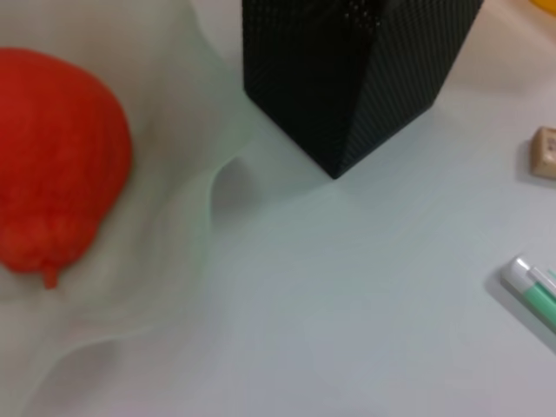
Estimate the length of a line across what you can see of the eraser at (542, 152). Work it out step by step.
Physical size ~ 2.5 cm
Endpoints: (542, 127), (542, 177)
Size in the image = 177 - 127 = 50 px
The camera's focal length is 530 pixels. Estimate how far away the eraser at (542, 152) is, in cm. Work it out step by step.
Distance = focal length * physical size / size in the image = 530 * 2.5 / 50 = 26.5 cm
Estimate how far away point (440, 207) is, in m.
0.25
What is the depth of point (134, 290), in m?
0.21
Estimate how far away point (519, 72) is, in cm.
29.2
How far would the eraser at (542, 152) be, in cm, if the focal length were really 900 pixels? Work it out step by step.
Distance = focal length * physical size / size in the image = 900 * 2.5 / 50 = 45.0 cm
